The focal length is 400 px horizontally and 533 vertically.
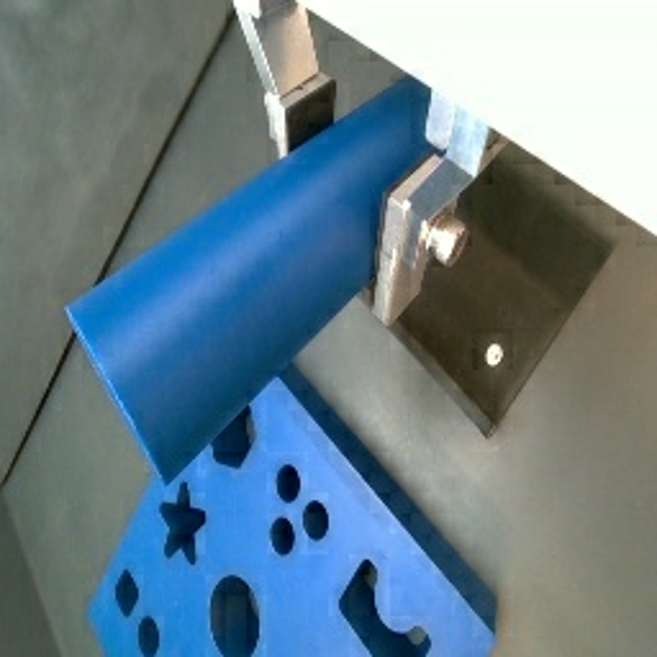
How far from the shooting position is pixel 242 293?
0.103 meters

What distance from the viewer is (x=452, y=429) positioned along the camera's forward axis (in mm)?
280

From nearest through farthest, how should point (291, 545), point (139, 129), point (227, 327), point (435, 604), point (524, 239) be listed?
1. point (227, 327)
2. point (435, 604)
3. point (524, 239)
4. point (291, 545)
5. point (139, 129)

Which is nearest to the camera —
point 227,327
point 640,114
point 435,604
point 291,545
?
point 640,114

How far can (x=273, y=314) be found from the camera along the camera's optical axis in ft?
0.354

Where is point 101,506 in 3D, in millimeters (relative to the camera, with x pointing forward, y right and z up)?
(412, -227, -136)

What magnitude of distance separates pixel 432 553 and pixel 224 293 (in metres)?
0.197

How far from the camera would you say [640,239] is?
246 millimetres

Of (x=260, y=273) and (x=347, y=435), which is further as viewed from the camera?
(x=347, y=435)

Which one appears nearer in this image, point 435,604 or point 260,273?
point 260,273

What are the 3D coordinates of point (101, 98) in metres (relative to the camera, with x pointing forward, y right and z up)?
(0.390, -0.215, 0.171)

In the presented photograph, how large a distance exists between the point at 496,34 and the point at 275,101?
0.274 feet

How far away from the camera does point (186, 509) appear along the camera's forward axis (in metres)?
0.328

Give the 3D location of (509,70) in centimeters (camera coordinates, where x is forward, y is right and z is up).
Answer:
(6.7, 3.2, 3.3)

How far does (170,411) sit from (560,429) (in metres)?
0.249

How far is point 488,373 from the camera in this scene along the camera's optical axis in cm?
26.7

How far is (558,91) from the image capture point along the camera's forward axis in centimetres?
6.2

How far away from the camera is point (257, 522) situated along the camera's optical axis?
0.279 meters

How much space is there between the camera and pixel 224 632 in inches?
11.53

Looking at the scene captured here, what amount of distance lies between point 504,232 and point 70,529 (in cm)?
47.1

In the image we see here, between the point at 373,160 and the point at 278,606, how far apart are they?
9.05 inches

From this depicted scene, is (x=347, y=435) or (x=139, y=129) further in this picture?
(x=139, y=129)

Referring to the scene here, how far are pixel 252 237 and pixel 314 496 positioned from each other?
0.186 meters
